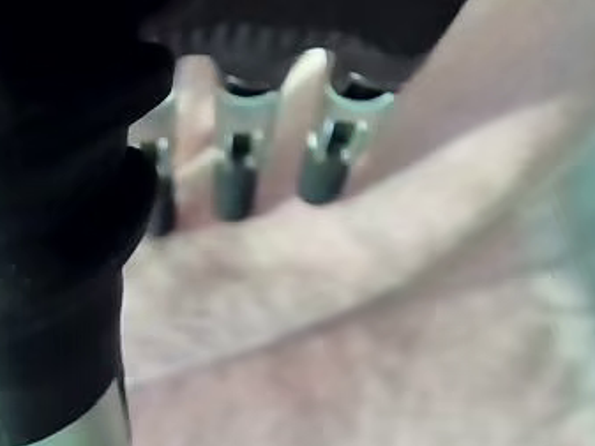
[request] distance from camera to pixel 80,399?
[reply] approximately 0.069 metres
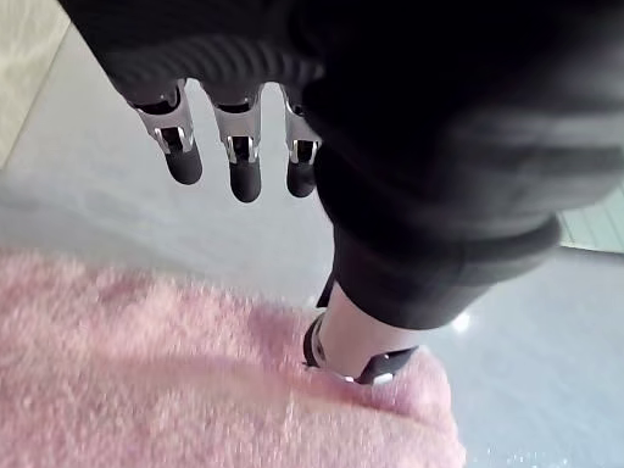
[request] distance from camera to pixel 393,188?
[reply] approximately 0.067 metres
